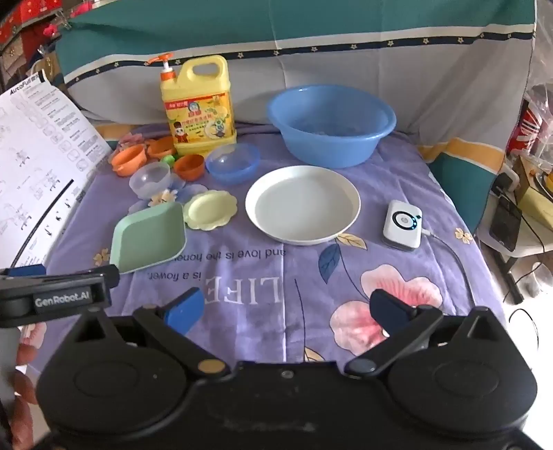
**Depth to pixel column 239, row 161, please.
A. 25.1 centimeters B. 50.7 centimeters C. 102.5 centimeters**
B

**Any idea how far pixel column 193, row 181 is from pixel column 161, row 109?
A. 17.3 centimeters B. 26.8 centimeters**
B

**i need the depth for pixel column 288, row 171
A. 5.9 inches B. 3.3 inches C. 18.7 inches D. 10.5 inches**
C

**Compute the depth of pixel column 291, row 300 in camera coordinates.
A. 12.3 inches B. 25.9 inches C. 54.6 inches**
A

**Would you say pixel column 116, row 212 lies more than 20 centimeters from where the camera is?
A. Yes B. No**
A

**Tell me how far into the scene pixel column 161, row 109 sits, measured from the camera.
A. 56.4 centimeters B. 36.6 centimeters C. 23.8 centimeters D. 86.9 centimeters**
A

